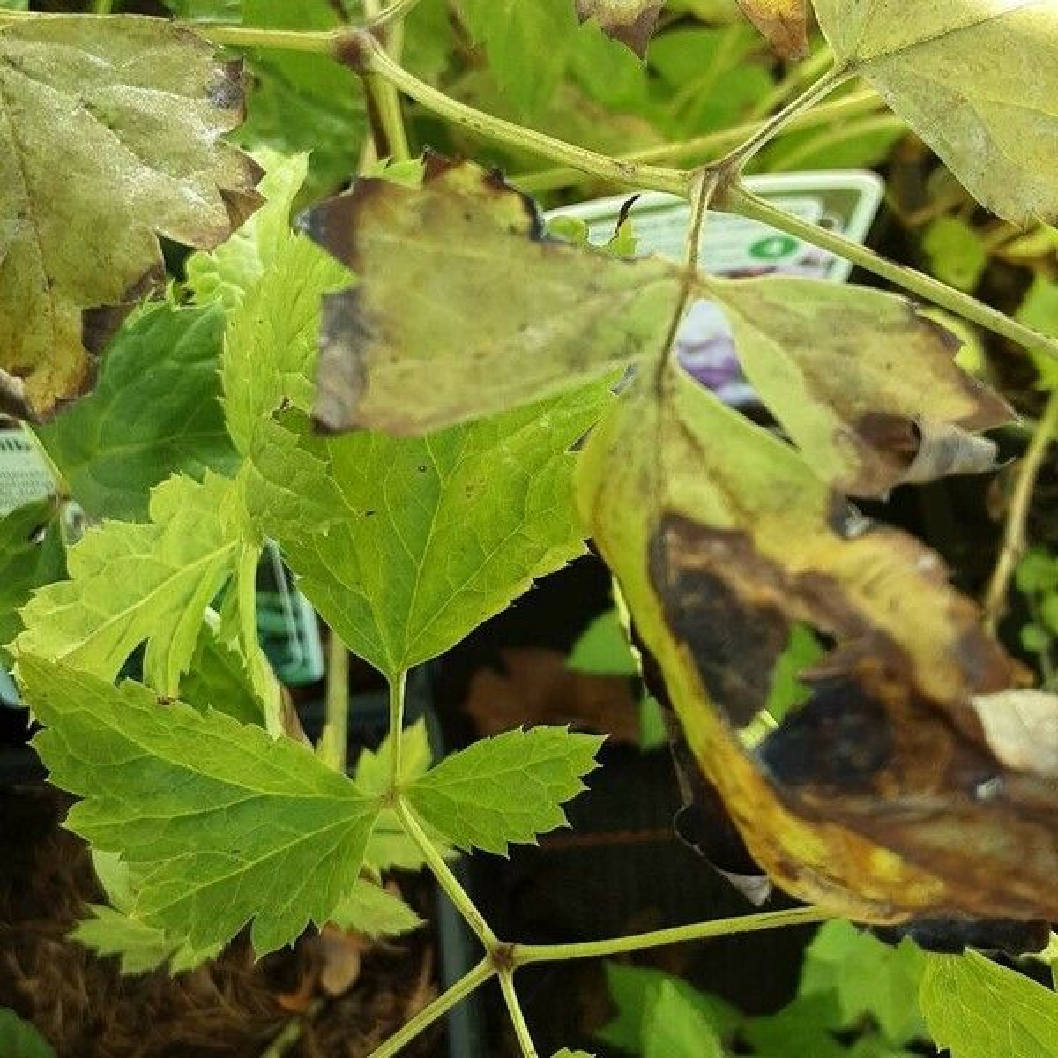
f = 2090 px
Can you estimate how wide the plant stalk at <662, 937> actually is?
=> around 0.3 cm
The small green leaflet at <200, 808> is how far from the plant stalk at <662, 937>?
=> around 8.9 cm
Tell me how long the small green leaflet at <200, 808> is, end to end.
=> around 7.1 cm
